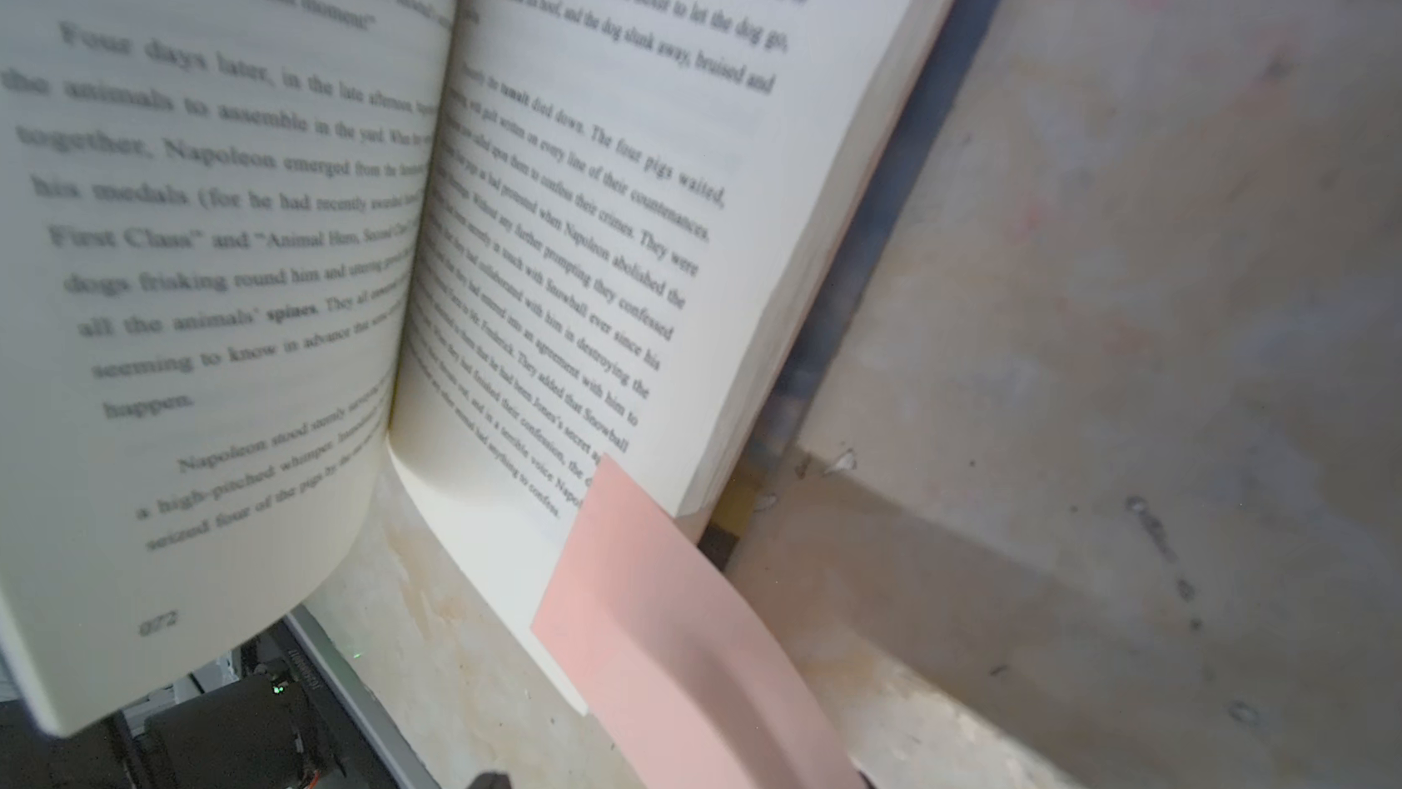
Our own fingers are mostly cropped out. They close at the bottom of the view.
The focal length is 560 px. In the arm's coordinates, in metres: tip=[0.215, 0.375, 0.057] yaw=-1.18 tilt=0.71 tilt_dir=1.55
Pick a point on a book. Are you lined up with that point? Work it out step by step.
Book: at (316, 206)
Spot straight below the gripper: (804, 668)
Offset right in the image ~ -0.080 m
Offset up in the image ~ 0.091 m
Image right, in the arm's axes = (cos(yaw), sin(yaw)) = (cos(-1.18), sin(-1.18)) = (0.381, -0.925)
Image up, in the arm's axes = (-sin(yaw), cos(yaw)) = (0.925, 0.381)
Move = offset right * image right + offset up * image up = -0.080 * (0.381, -0.925) + 0.091 * (0.925, 0.381) = (0.054, 0.109) m
Target = tip + move = (0.215, 0.375) + (0.054, 0.109) = (0.269, 0.484) m
Length of the move = sqrt(0.054**2 + 0.109**2) = 0.122 m
Lined up (within 0.02 m)? 0.122 >= 0.02, so no
